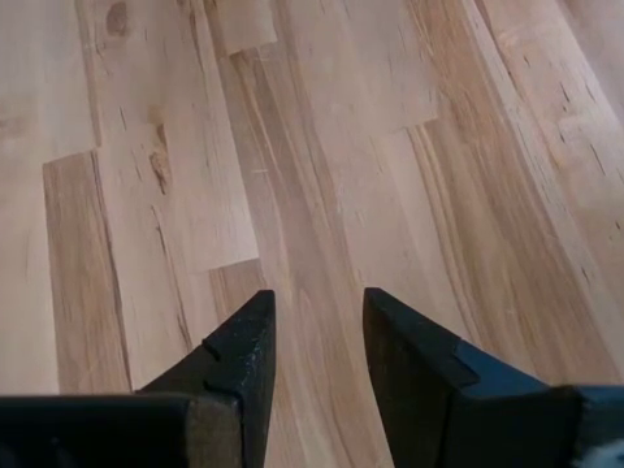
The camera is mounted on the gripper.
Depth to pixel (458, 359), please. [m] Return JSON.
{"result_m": 0.071}

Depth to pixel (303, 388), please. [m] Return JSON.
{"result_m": 0.228}

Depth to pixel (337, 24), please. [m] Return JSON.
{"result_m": 0.287}

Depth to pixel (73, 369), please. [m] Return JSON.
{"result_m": 0.236}

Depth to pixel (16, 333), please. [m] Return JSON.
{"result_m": 0.243}

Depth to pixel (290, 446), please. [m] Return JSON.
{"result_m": 0.220}

